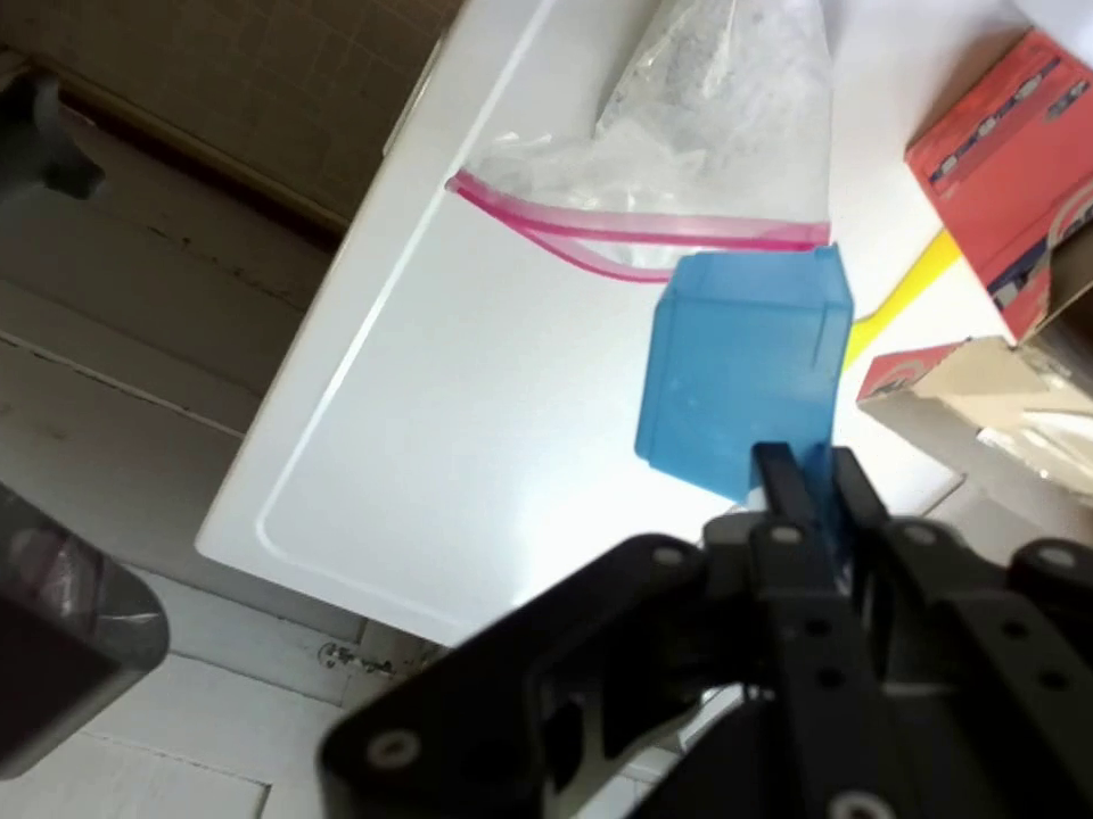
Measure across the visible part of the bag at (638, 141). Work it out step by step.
True size: about 20.6 cm
Opposite edges: (495, 141), (829, 141)
Size in pixels = 829 - 495 = 334 px
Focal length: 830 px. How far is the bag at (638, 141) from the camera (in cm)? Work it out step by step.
Depth = focal length * true size / size in pixels = 830 * 20.6 / 334 = 51.2 cm
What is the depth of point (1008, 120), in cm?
44.7
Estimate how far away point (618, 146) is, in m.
0.505
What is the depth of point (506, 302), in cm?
58.4
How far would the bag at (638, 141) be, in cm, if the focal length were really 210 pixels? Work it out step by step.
Depth = focal length * true size / size in pixels = 210 * 20.6 / 334 = 13.0 cm
